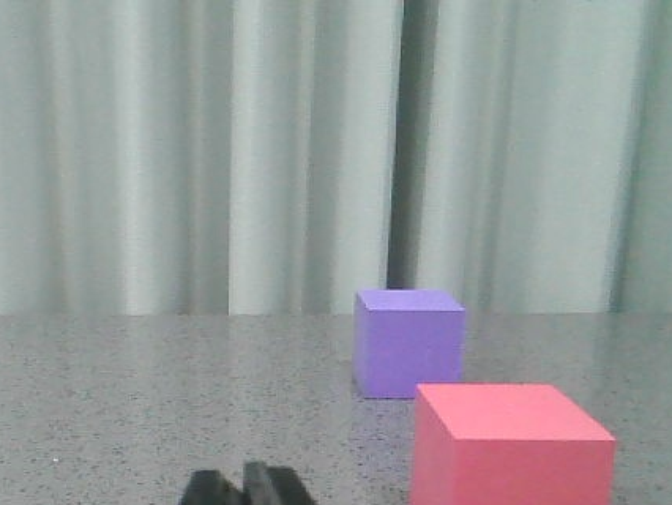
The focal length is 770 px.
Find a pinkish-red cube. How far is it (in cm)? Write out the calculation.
Location: (510, 478)
Endpoints: (410, 482), (611, 482)
Size in pixels = 611 − 410 = 201 px
Real size ≈ 8.3 cm
Depth = focal length × real size / size in pixels = 770 × 8.3 / 201 = 31.8 cm
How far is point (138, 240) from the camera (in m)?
0.696
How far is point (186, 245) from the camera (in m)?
0.727
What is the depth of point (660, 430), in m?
0.451
